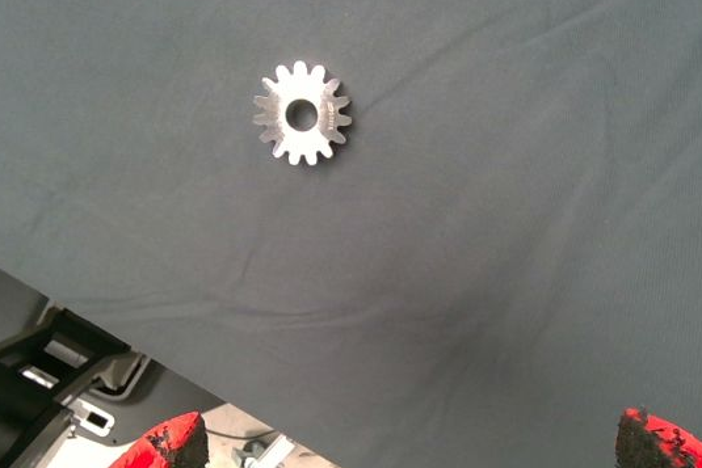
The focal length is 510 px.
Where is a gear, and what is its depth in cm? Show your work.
Location: (297, 89)
Edges: (302, 62), (302, 155)
Span in pixels = 155 - 62 = 93 px
Actual span ~ 4.8 cm
Depth = focal length * actual span / span in pixels = 510 * 4.8 / 93 = 26.3 cm
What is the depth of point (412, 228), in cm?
30.4
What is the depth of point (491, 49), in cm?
26.3
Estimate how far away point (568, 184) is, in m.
0.292
